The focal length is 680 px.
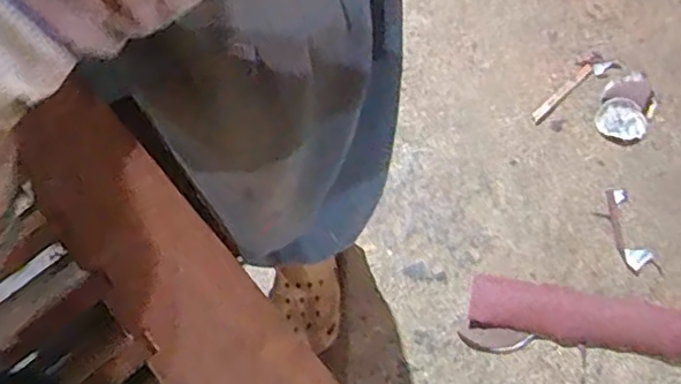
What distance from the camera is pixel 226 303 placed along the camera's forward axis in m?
0.336

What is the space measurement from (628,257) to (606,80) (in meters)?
0.349

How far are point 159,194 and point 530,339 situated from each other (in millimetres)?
876

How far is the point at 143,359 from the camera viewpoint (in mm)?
331

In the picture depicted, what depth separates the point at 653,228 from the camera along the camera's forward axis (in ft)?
3.890

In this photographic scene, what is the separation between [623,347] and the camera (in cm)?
110.8

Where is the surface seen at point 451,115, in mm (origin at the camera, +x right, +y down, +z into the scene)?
(209, -143, 1282)

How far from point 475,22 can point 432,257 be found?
19.78 inches

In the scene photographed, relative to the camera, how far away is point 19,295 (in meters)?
0.348

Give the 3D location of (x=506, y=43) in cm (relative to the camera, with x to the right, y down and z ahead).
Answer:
(32.6, -29.2, 133.6)

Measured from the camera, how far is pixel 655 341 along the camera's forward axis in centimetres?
111.1

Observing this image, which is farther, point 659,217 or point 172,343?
point 659,217

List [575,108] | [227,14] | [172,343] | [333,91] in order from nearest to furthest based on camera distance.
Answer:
[172,343], [227,14], [333,91], [575,108]

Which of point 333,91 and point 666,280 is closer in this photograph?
point 333,91

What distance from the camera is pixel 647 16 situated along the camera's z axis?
137.3 centimetres

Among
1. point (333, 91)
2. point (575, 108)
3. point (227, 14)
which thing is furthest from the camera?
point (575, 108)

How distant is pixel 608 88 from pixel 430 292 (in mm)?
531

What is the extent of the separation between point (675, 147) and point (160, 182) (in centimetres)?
114.9

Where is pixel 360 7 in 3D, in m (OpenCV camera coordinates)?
(0.015, -0.143, 0.526)

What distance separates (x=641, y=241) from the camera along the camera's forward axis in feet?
3.856

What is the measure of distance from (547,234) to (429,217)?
20.7cm

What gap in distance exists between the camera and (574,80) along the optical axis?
4.270 ft
